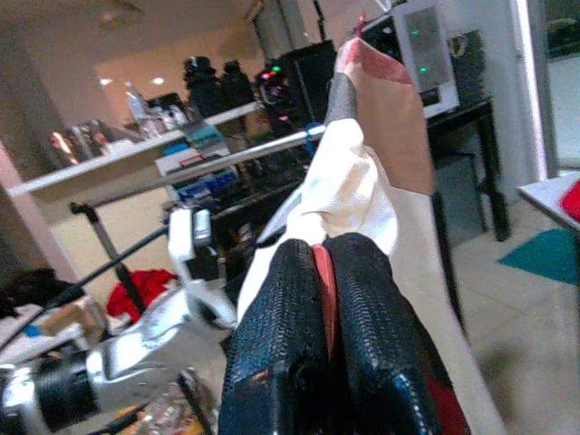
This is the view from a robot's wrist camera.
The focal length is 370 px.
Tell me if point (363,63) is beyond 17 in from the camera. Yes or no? no
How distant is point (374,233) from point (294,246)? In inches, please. ~2.9 in
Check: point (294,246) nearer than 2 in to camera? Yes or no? no
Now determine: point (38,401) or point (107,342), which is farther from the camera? point (107,342)
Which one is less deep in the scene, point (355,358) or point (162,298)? point (355,358)
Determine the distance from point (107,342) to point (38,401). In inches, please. ~2.6 in
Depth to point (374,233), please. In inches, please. ~6.1 in
